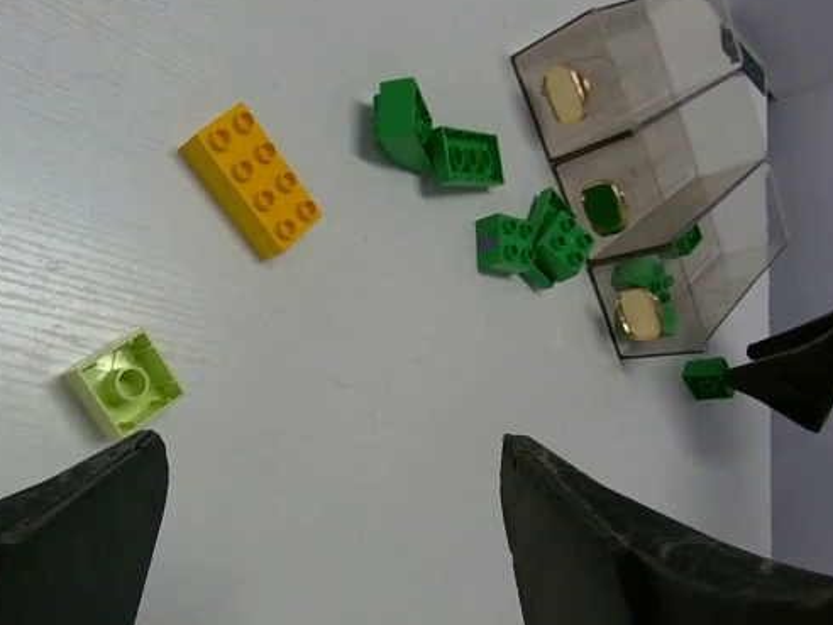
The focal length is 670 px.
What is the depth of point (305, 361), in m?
0.332
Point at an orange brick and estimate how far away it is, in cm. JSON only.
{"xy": [253, 180], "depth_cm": 30.0}
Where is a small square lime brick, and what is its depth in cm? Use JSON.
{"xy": [127, 381], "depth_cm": 26.4}
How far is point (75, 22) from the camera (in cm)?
27.4
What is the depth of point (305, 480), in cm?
32.7
